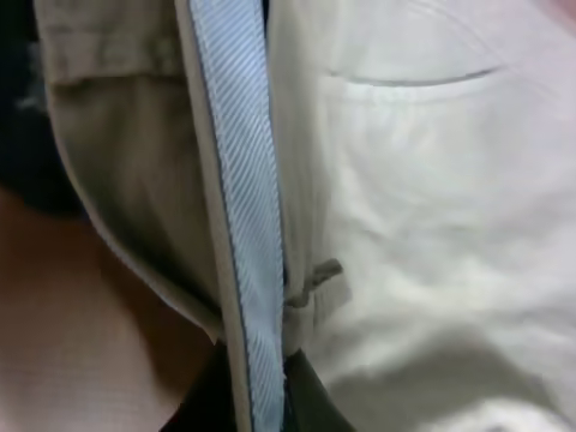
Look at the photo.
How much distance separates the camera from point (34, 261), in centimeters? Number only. 11.5
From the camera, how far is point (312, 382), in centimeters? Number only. 7.1
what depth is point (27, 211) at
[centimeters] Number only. 11.4
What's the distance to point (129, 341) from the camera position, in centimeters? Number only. 12.9
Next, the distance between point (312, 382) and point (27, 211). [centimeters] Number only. 10.0
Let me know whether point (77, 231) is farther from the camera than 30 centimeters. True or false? false
